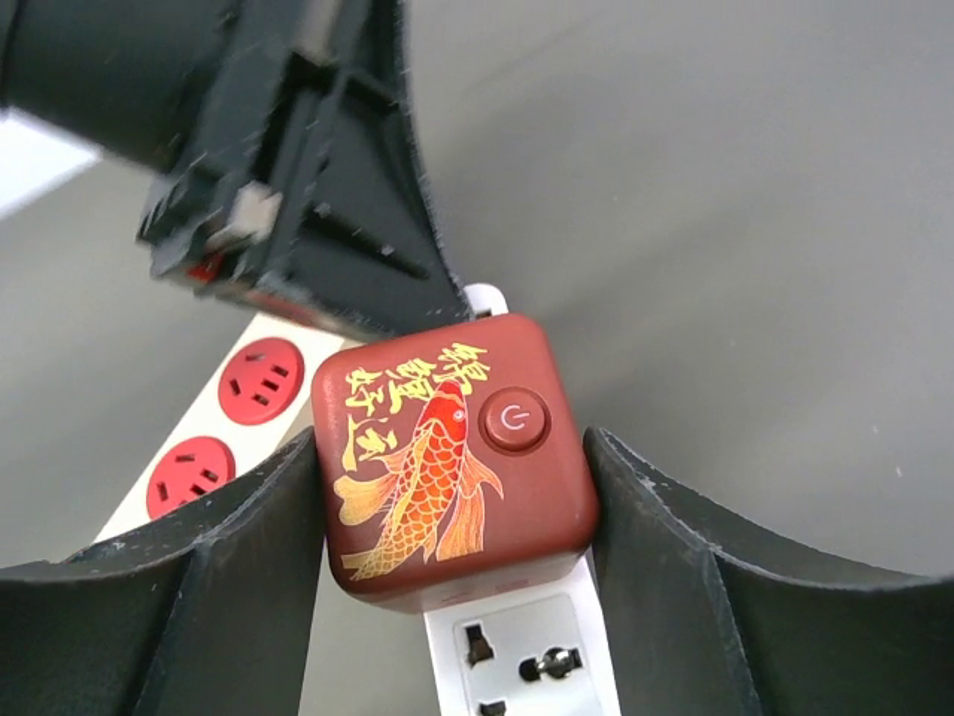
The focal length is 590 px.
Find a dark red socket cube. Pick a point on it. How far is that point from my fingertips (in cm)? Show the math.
Where the fingertips would meet: at (462, 442), depth ≈ 14.9 cm
Dark red socket cube: at (462, 495), depth ≈ 11.8 cm
Ahead = object depth - fingertip depth = 11.8 - 14.9 = -3.1 cm
Right of the fingertips ≈ 0.1 cm
Down from the fingertips ≈ 0.7 cm
Straight-line distance = √(ahead² + right² + down²) = √((-3.1)² + 0.1² + 0.7²) = 3.2 cm
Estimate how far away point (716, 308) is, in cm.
22.0
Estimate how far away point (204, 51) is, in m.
0.12
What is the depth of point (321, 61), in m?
0.13
